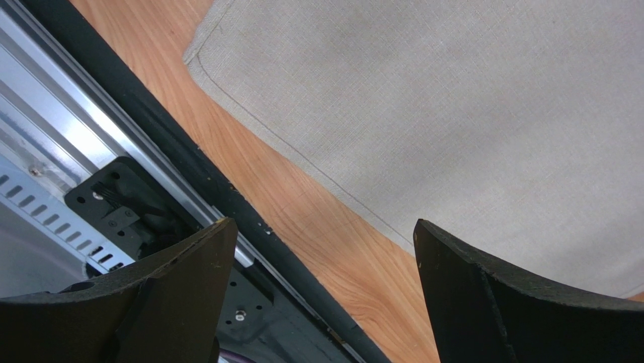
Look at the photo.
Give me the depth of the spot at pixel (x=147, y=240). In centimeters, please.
Around 28.2 cm.

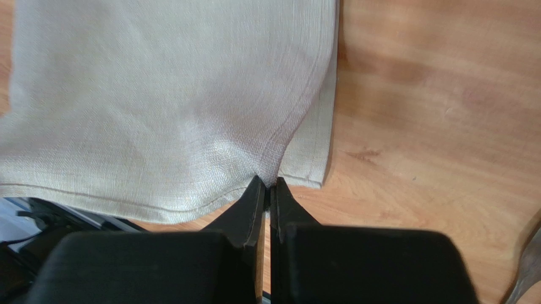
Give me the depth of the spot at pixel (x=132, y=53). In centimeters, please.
Around 23.2 cm.

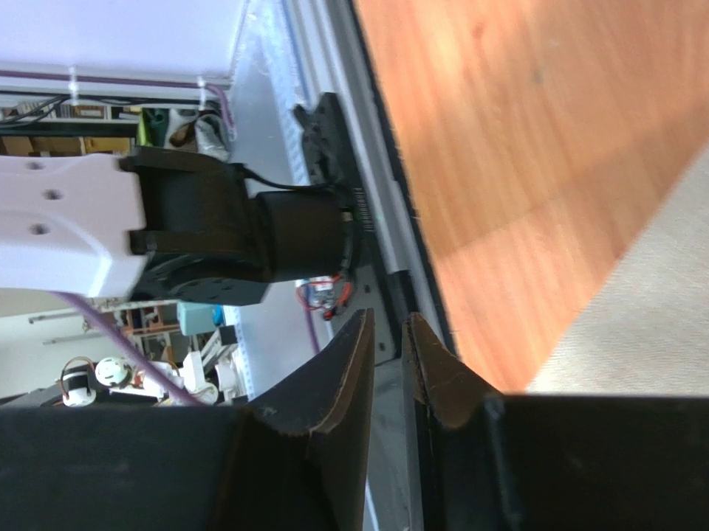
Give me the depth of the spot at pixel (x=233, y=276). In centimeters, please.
Around 27.7 cm.

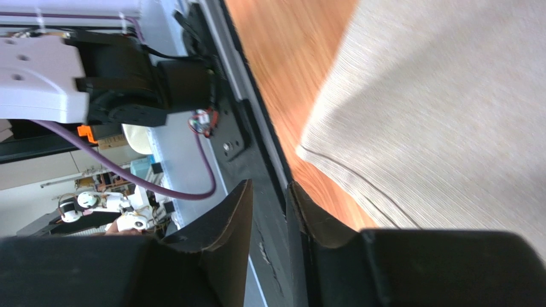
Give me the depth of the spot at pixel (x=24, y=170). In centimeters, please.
Around 360.3 cm.

